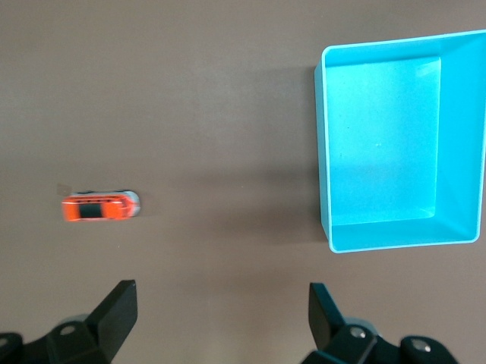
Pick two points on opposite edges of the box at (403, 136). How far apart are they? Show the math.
Real span ≈ 32.3 cm
Endpoints: (399, 40), (408, 246)
Apparent span = √((408 − 399)² + (246 − 40)²) = 206 px
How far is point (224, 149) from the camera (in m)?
0.550
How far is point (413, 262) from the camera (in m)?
0.584
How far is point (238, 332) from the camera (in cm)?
62.3
